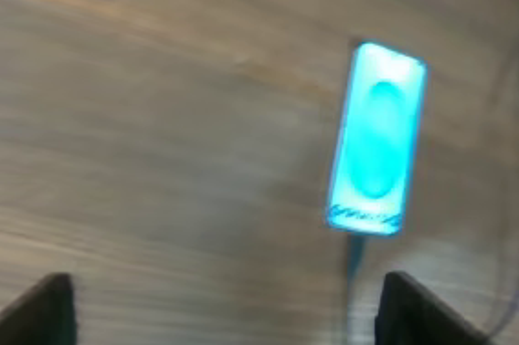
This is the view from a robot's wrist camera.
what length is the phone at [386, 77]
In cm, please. It measures roughly 14.7 centimetres.
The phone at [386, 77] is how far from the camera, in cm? Looks like 47.3 centimetres.
